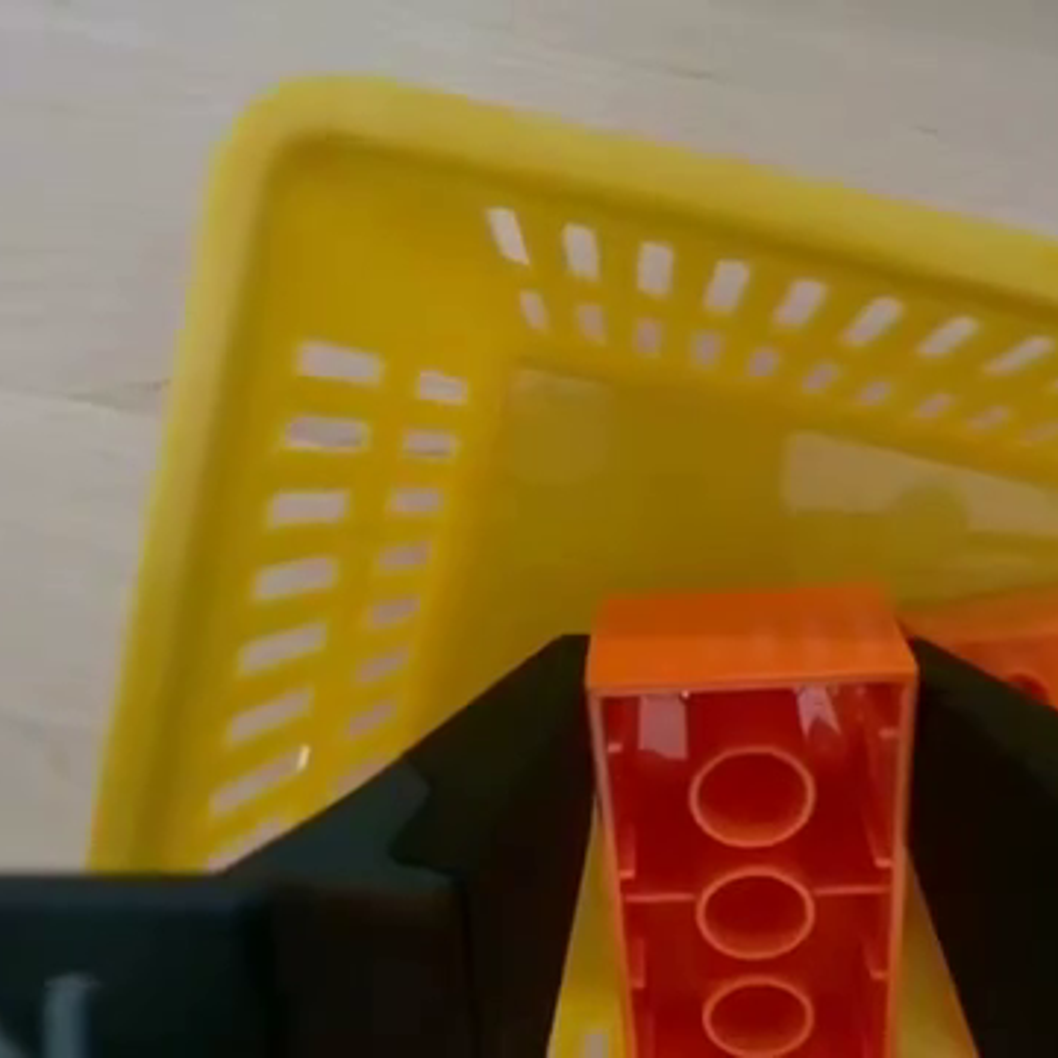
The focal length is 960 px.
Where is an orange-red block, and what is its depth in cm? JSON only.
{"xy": [750, 686], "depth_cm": 8.7}
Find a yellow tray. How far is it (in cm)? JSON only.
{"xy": [592, 365], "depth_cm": 12.6}
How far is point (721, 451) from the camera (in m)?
0.128
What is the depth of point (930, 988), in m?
0.130
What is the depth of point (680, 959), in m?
0.095
